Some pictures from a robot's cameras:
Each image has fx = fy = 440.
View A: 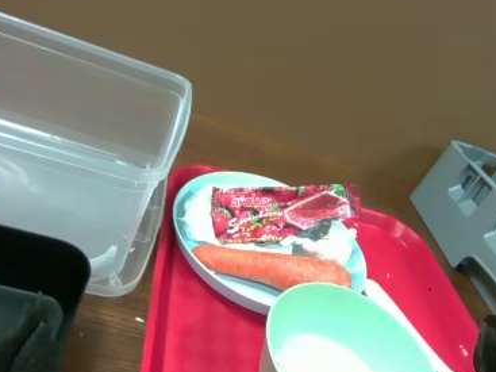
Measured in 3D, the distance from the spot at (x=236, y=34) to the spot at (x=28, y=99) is 26.1 cm.
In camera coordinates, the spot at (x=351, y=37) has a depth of 55.2 cm.
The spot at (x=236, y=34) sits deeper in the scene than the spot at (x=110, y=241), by 25.5 cm.
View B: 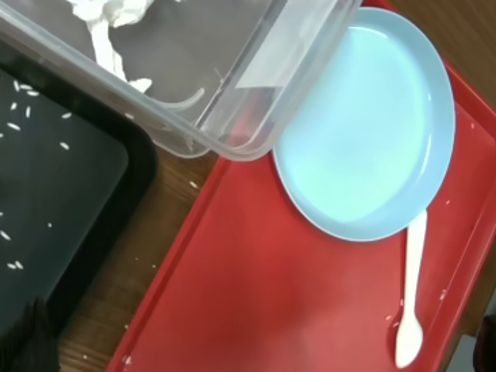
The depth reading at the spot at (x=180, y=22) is 29.2 cm.
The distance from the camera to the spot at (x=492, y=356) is 8.7 cm.
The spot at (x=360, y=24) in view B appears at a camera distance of 34.7 cm.
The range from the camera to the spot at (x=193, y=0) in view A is 53.1 cm.
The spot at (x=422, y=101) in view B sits 38.2 cm from the camera.
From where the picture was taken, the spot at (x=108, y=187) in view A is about 26.2 cm away.
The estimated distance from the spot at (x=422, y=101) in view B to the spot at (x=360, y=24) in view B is 9.1 cm.
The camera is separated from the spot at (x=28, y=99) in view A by 40.5 cm.
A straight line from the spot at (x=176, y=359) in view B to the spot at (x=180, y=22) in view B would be 23.5 cm long.
